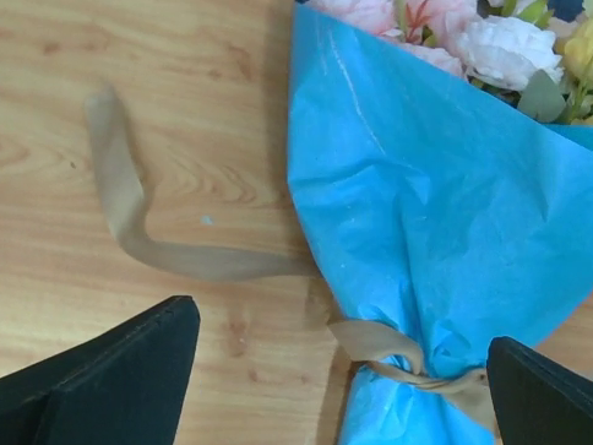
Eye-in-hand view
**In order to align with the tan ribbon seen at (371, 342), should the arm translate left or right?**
Should be right.

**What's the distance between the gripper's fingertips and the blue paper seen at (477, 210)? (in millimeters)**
Roughly 172 millimeters.

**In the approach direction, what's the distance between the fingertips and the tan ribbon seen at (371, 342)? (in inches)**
3.8 inches.

